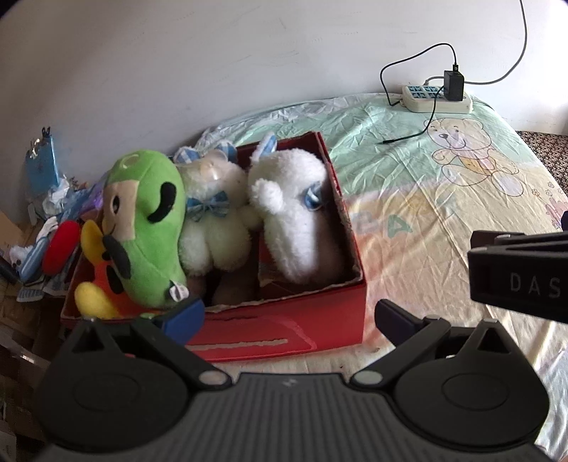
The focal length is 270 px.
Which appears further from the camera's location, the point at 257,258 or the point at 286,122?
the point at 286,122

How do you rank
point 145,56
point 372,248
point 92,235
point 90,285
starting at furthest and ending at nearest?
point 145,56
point 372,248
point 92,235
point 90,285

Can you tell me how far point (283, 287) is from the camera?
203 mm

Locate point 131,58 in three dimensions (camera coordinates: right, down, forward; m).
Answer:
(-0.416, -0.460, 0.472)

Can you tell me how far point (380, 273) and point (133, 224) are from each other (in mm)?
257

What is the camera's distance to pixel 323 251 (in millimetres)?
184

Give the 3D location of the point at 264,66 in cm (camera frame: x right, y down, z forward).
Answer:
(-6.8, -40.5, 53.3)

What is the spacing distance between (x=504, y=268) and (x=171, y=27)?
0.716 meters

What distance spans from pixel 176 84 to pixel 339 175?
494 mm

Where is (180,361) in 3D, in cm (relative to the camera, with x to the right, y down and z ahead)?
(-3.2, 3.5, 6.4)

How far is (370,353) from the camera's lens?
0.236 m

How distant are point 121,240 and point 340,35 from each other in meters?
0.601

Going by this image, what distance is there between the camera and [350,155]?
443 mm

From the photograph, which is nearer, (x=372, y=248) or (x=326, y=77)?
(x=372, y=248)

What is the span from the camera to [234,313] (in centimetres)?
16.1

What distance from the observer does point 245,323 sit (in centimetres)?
17.4

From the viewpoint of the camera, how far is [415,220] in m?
0.328

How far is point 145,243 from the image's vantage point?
168 millimetres

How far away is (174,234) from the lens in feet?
0.640

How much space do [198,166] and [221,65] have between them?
0.469 meters

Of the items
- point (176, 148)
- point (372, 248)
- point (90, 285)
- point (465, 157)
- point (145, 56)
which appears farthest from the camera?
point (176, 148)

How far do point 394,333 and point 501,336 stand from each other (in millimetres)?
53
